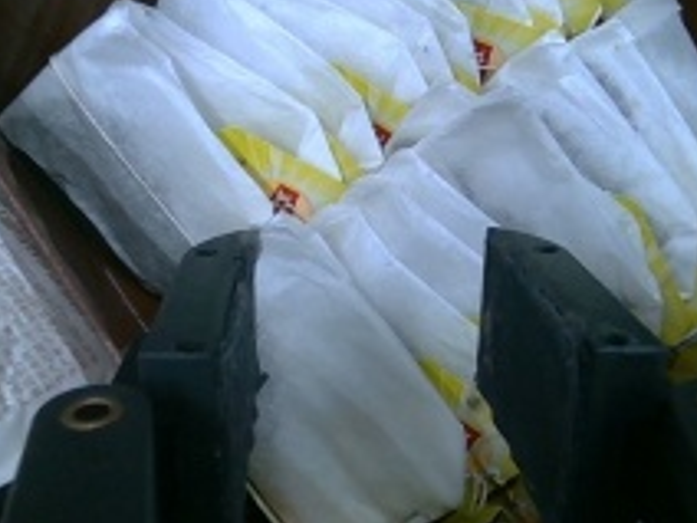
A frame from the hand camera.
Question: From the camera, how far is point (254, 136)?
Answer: 14.0 cm

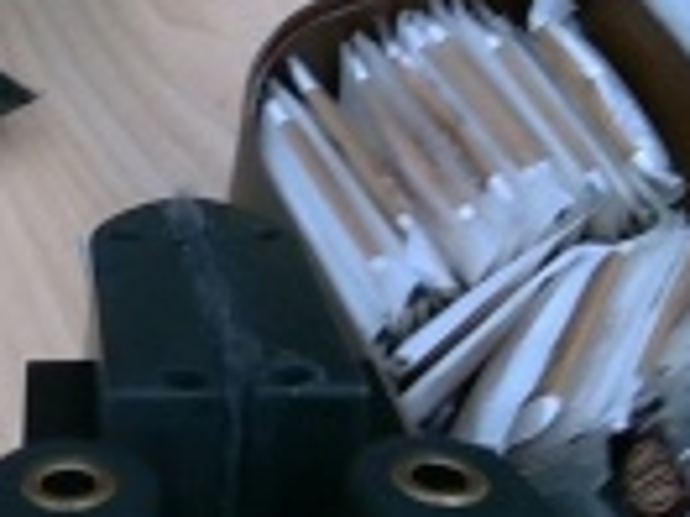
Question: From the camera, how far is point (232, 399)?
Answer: 8.3 cm

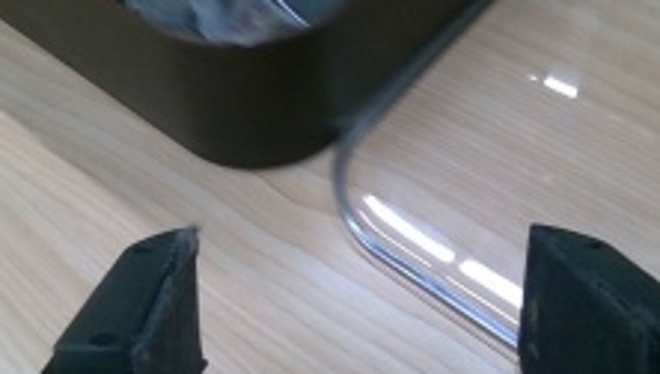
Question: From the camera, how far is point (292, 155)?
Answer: 23.6 cm

